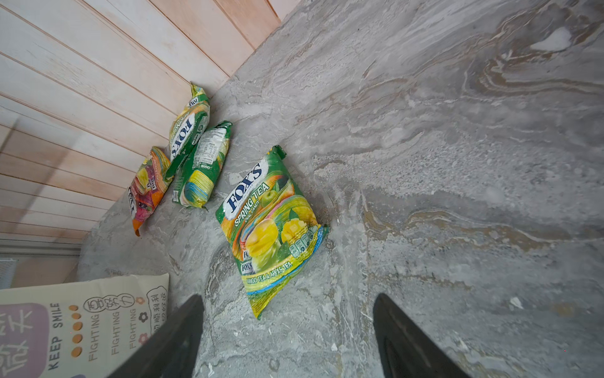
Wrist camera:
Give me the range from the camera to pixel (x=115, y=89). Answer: 396 mm
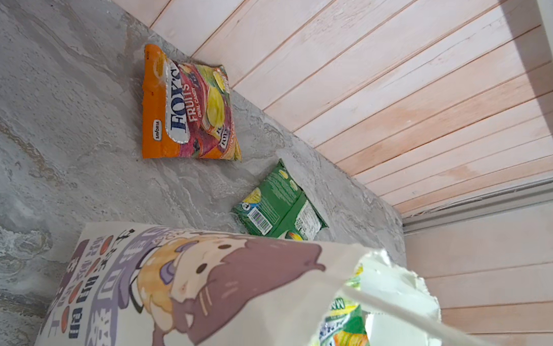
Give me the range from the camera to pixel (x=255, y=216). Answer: 470 mm
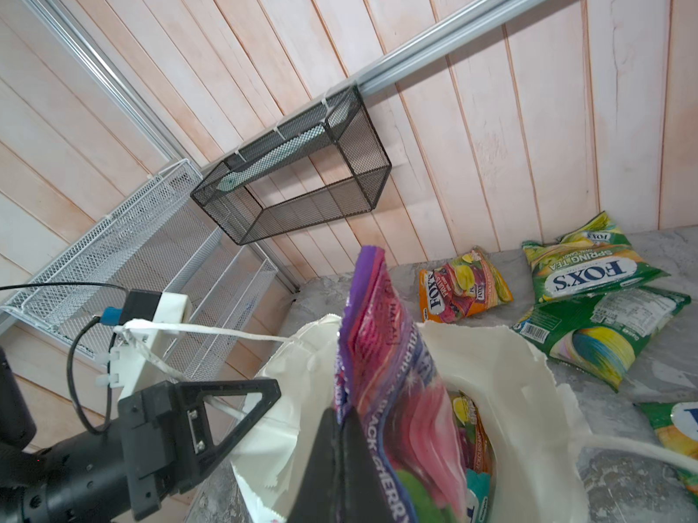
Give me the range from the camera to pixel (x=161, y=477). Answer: 180 mm
